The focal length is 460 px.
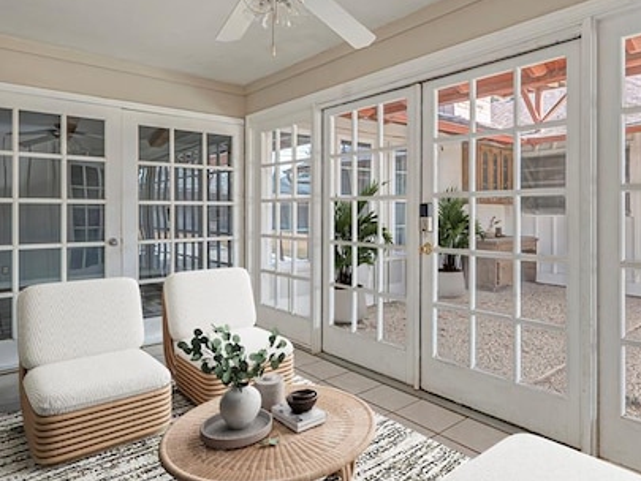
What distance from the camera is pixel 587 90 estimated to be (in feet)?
6.86

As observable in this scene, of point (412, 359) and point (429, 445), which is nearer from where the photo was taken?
point (429, 445)

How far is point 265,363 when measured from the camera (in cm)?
215

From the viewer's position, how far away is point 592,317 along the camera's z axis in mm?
2127

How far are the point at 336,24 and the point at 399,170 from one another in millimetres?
1367

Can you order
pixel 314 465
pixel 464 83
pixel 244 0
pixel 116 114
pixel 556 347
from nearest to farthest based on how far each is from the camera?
pixel 314 465, pixel 244 0, pixel 464 83, pixel 556 347, pixel 116 114

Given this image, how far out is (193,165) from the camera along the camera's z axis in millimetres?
4839

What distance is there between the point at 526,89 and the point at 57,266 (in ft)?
13.0

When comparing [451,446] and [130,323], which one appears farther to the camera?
[130,323]

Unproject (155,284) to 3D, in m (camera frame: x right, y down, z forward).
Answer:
(-1.52, 0.41, 4.71)

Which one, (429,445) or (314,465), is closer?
(314,465)

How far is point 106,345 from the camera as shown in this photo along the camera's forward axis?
9.69ft

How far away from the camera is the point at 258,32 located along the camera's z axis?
3517 millimetres

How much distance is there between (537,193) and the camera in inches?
93.8

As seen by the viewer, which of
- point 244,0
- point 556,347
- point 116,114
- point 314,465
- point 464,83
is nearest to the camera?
point 314,465

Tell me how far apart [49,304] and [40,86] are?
2.15 metres

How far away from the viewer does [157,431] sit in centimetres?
275

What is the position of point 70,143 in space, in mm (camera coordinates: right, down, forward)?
(-2076, -839, 4267)

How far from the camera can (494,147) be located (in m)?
2.65

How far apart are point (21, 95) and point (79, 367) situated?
2505 millimetres

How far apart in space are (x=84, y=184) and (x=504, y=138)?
356 cm

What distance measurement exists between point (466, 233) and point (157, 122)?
314 centimetres

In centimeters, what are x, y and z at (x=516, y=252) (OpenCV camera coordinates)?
(115, 7, 253)
